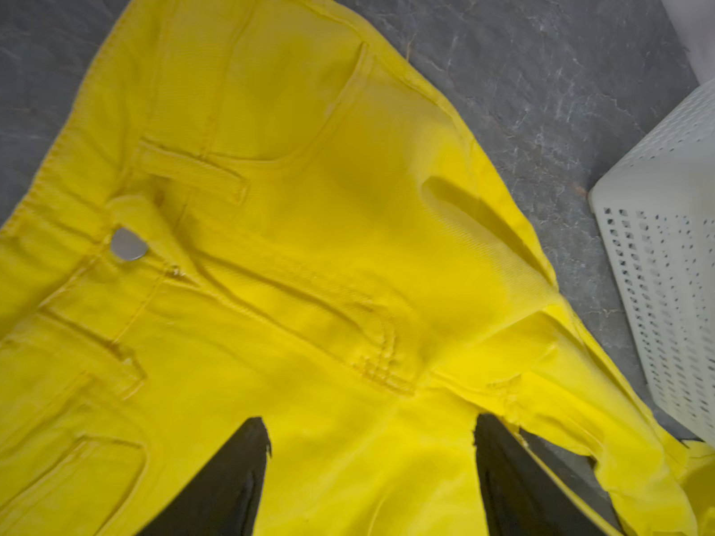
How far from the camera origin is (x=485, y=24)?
0.215m

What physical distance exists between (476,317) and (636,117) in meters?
0.280

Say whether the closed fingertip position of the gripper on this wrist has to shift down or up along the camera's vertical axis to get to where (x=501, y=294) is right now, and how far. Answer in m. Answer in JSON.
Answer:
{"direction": "up", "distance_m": 0.035}

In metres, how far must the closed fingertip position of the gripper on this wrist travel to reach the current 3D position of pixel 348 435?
0.094

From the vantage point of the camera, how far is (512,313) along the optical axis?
7.04 inches

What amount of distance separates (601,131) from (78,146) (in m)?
0.381

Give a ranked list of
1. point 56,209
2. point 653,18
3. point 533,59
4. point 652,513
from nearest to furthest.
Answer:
point 56,209 → point 533,59 → point 653,18 → point 652,513

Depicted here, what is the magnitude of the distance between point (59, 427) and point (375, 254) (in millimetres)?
173

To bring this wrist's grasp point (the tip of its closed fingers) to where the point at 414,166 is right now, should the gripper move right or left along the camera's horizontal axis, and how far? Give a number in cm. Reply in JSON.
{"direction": "right", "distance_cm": 3.1}

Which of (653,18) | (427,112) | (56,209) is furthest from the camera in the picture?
(653,18)

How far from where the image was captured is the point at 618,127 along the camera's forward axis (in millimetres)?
277

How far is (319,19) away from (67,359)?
0.676ft

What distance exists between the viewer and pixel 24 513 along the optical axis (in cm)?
14.6

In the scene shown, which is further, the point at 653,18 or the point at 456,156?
the point at 653,18

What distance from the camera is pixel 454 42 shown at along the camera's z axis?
0.684ft

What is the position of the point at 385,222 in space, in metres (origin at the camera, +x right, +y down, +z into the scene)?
(0.016, -0.024, 0.170)

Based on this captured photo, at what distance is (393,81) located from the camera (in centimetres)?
17.9

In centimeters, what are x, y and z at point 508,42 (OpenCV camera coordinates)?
(11.5, -16.0, 22.4)

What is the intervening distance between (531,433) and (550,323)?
0.136 meters

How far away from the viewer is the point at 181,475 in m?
0.164

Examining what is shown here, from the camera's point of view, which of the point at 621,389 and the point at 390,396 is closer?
the point at 390,396

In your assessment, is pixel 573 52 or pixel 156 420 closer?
pixel 156 420

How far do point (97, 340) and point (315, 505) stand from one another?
154 mm

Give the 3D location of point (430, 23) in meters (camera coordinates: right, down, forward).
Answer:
(0.050, -0.155, 0.201)

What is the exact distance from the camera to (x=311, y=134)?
166 mm

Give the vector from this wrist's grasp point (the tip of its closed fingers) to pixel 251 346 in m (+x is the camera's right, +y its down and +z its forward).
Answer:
(-0.060, -0.008, 0.073)

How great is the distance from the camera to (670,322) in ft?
0.836
